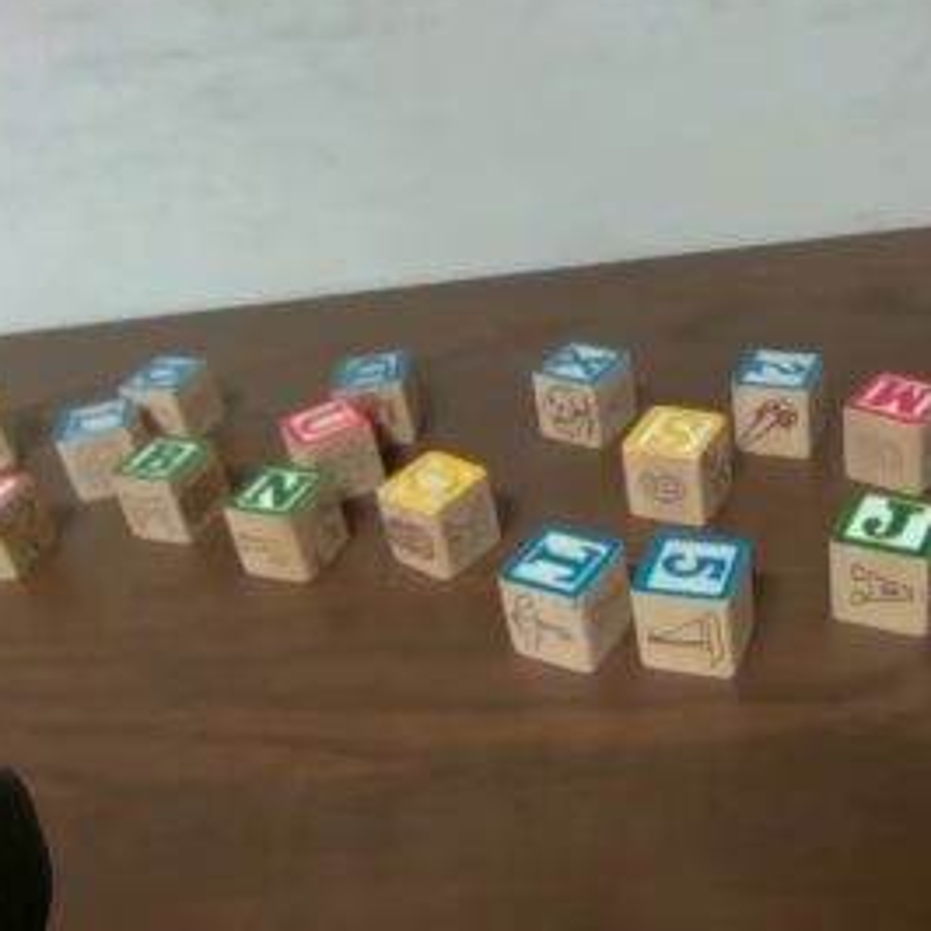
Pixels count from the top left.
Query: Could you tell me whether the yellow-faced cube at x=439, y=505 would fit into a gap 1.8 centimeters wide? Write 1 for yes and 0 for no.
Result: 0
